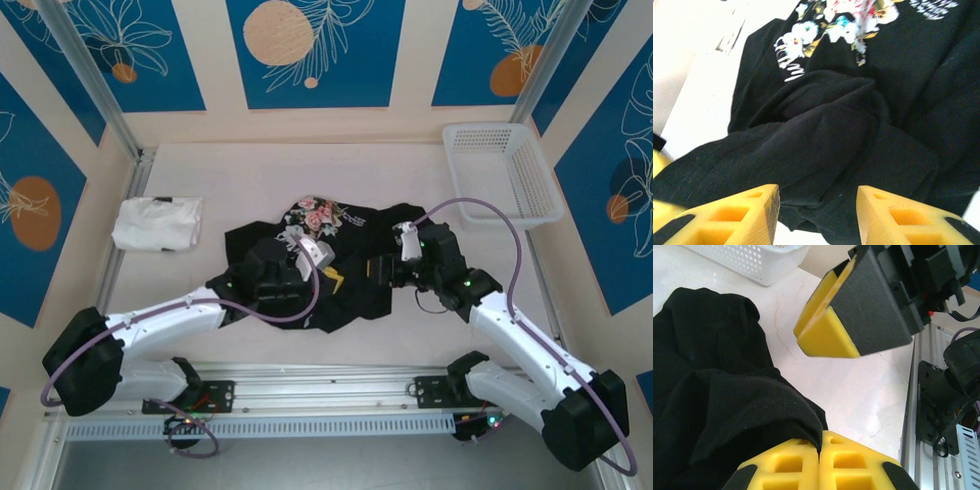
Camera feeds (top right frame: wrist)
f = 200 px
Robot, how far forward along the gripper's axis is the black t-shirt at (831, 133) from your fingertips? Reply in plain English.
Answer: Counting only the direction the gripper points, the black t-shirt at (831, 133) is ahead of the jaw tips by 0.061 metres.
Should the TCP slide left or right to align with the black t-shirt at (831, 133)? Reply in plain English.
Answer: The lateral correction needed for the black t-shirt at (831, 133) is to the right.
